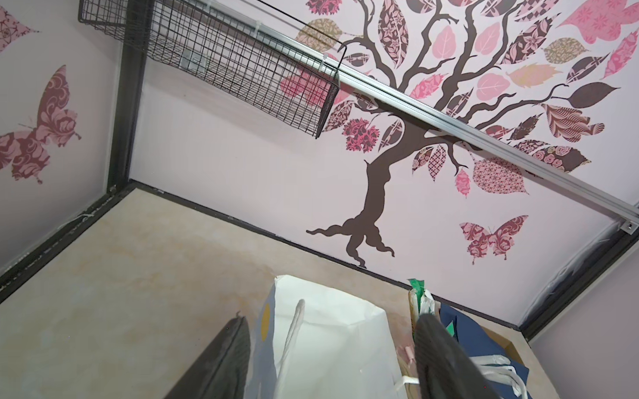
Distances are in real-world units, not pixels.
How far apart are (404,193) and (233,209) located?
0.436m

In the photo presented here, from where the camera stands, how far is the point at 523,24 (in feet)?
1.692

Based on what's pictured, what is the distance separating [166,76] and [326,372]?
0.584m

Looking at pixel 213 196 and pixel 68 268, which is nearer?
pixel 68 268

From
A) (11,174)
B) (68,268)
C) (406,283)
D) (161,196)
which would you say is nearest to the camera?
(11,174)

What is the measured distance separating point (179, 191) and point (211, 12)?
39.9 cm

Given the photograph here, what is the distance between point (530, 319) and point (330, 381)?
88.9 centimetres

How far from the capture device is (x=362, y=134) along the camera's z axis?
647mm

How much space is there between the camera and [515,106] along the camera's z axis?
0.598 meters

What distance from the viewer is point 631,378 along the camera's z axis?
68.0 cm

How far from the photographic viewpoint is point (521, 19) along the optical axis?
511mm

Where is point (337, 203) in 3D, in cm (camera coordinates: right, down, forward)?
(4.7, 0.6, 74.0)

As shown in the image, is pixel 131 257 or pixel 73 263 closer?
pixel 73 263

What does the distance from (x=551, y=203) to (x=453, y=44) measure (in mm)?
487

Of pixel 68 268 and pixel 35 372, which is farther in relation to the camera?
pixel 68 268

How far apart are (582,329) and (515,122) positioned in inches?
23.29

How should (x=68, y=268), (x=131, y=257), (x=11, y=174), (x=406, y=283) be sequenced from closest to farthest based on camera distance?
(x=11, y=174)
(x=68, y=268)
(x=131, y=257)
(x=406, y=283)

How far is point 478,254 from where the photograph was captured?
0.821 meters

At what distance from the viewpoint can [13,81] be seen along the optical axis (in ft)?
1.229

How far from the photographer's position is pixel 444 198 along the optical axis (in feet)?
2.402

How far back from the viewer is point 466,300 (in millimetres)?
907

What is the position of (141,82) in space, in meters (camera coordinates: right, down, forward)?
(-0.364, -0.226, 0.584)

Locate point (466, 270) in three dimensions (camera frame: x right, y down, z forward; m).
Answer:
(0.428, 0.191, 0.852)
